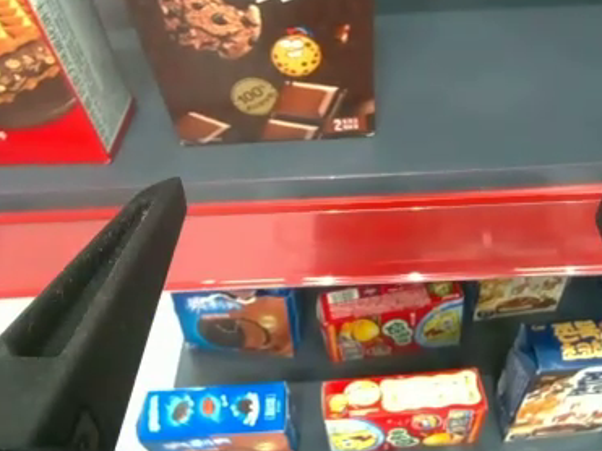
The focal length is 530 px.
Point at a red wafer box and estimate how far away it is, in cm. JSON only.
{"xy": [390, 412], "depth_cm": 44.9}
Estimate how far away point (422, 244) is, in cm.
22.0
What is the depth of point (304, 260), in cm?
22.3
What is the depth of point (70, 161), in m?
0.229
